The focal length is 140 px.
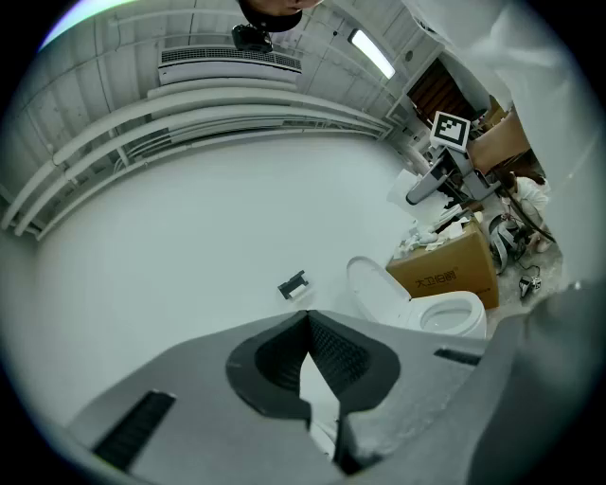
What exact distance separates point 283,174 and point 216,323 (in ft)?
4.25

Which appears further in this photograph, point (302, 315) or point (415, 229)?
point (415, 229)

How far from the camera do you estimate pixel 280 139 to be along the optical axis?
5.137 feet

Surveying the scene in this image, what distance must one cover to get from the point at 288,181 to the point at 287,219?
431mm

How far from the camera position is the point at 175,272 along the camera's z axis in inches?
25.57

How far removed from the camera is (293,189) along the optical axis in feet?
4.09

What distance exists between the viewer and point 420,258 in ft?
3.05

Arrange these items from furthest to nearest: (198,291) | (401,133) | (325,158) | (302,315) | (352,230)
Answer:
1. (401,133)
2. (325,158)
3. (352,230)
4. (198,291)
5. (302,315)

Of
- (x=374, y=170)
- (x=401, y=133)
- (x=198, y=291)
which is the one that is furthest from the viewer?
(x=401, y=133)

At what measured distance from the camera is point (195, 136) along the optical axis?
0.99 meters

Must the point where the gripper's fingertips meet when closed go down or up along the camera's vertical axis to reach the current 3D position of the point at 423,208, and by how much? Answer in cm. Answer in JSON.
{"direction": "up", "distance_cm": 11.1}

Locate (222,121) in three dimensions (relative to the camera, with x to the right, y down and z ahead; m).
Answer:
(-0.824, -1.160, 1.044)

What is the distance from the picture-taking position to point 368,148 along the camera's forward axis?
2.67 meters

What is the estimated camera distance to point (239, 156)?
1.20 m

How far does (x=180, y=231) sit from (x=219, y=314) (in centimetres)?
58.1

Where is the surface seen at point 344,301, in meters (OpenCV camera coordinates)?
(0.279, 0.454, 0.969)

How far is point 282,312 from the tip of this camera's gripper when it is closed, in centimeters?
80.1

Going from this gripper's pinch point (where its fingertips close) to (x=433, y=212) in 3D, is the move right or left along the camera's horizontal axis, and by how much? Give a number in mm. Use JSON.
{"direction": "right", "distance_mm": 233}

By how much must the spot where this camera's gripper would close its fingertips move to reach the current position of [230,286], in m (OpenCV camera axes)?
(-0.445, 0.221, 0.640)

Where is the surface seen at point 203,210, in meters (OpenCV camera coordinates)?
(-0.717, -0.200, 0.861)

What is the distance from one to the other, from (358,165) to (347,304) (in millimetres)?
2000

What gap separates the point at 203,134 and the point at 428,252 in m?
2.24

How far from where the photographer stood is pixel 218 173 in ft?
3.39

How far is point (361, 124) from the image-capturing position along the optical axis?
2320 millimetres

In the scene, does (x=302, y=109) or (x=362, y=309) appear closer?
(x=362, y=309)

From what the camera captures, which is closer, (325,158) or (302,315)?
(302,315)

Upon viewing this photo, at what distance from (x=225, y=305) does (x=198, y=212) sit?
646mm
